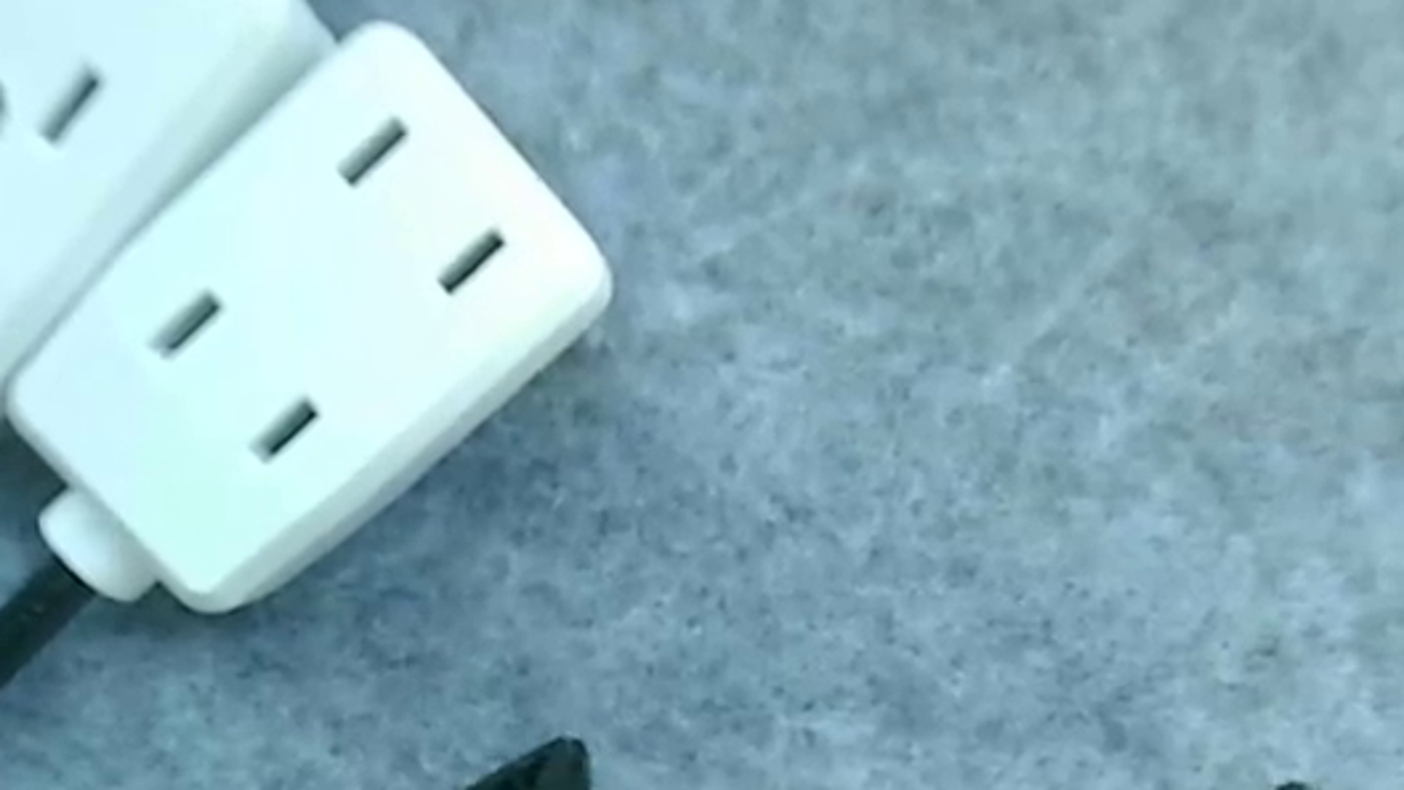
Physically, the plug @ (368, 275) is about 5.5 centimeters in length.
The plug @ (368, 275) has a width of 2.9 centimeters.
